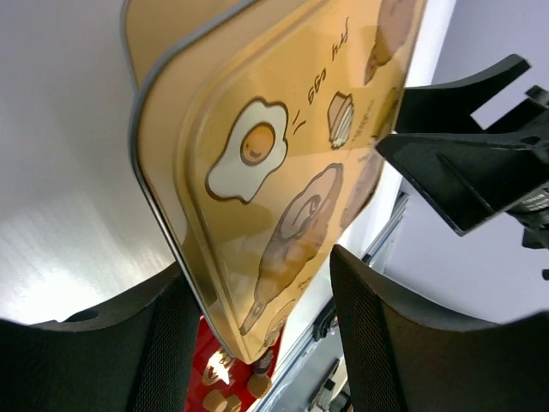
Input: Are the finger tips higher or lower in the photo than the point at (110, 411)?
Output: Higher
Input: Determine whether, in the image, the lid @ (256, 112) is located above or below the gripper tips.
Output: Above
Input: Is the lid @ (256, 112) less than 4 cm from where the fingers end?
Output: Nope
